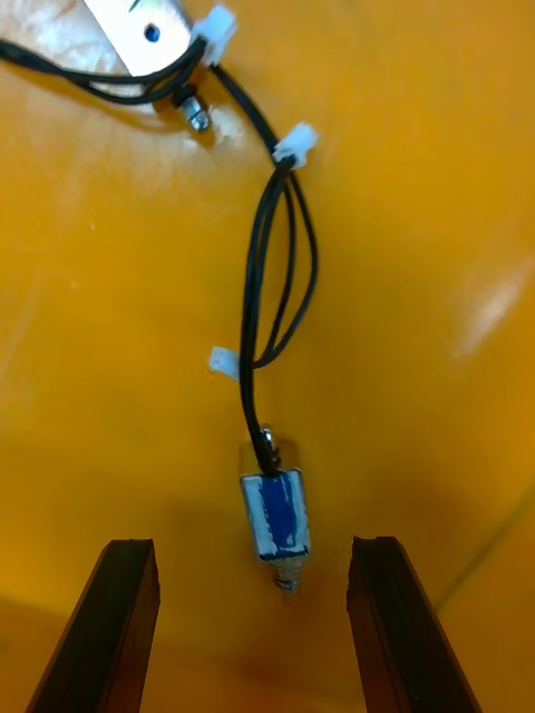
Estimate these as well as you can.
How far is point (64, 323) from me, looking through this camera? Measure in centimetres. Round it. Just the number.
11
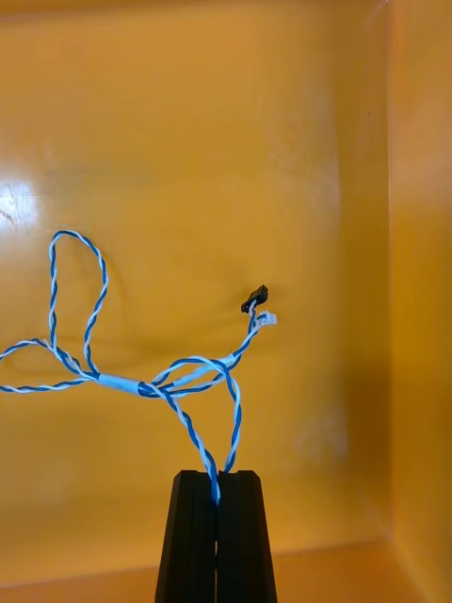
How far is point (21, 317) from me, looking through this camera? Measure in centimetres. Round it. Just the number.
17
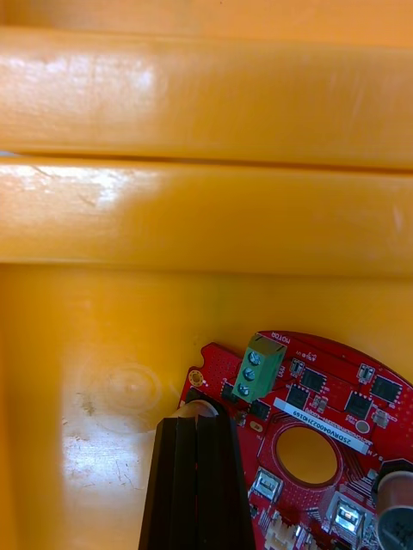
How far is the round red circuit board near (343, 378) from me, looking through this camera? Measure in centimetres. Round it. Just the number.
10
